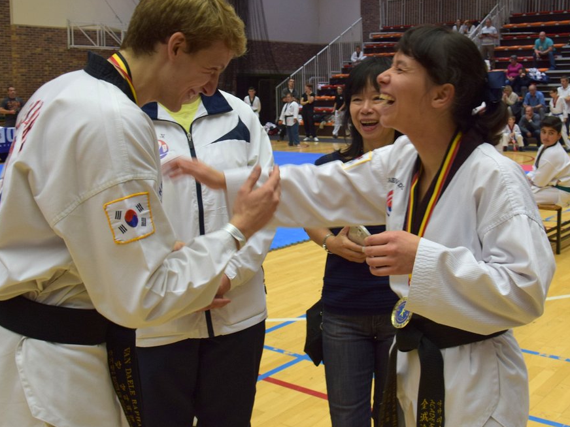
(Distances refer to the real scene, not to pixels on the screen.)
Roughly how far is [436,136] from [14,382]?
1.28m

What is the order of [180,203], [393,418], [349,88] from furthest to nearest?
[349,88], [180,203], [393,418]

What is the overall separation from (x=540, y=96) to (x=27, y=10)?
15.2m

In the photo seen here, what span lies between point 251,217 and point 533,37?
2350 centimetres

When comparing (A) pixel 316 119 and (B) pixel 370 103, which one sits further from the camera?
(A) pixel 316 119

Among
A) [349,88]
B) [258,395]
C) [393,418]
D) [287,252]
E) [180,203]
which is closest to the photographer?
[393,418]

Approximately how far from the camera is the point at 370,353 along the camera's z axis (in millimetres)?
2627

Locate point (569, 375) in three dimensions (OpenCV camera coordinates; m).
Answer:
(1.86, 1.06, 4.49)

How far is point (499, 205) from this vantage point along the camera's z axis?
1.68m

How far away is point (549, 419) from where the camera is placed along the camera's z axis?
3868 mm

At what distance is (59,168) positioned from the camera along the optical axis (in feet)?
4.88

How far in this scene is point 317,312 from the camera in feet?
9.61

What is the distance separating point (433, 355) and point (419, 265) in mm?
298

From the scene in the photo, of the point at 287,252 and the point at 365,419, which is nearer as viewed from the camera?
the point at 365,419

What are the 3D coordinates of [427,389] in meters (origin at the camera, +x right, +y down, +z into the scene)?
(0.37, 0.46, 1.80)

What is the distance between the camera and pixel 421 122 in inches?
73.7

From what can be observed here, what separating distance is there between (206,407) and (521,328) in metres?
3.62

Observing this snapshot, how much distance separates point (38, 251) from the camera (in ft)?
5.21

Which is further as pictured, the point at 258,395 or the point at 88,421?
the point at 258,395

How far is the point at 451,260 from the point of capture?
1618mm

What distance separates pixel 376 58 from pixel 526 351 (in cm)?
295

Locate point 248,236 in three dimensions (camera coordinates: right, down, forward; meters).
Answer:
(-0.10, 0.06, 1.75)

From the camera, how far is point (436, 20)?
1026 inches
